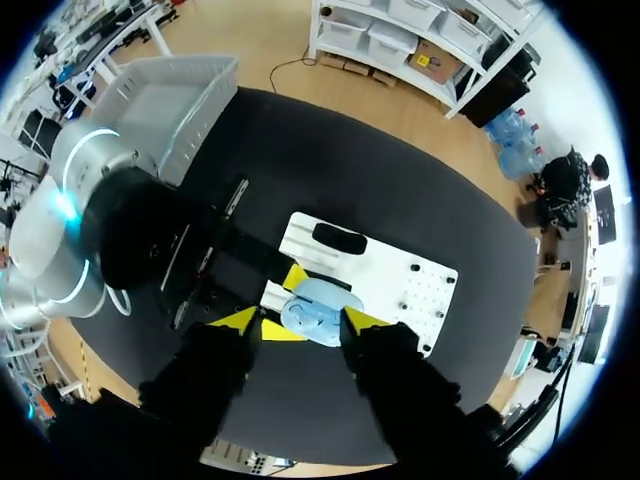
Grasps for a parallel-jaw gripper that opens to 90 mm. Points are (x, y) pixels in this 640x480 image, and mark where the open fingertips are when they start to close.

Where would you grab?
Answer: [[330, 262], [346, 220]]

